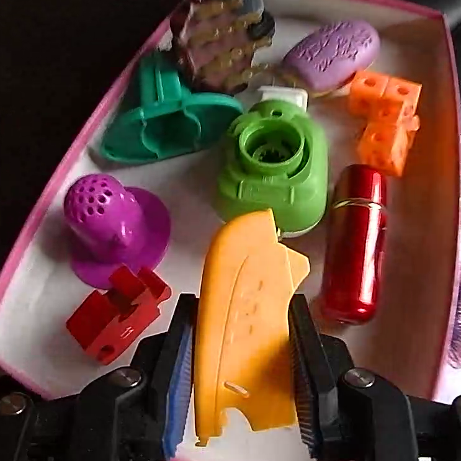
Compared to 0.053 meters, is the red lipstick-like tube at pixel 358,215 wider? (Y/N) N
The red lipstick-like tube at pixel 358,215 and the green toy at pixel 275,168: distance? 0.041 meters
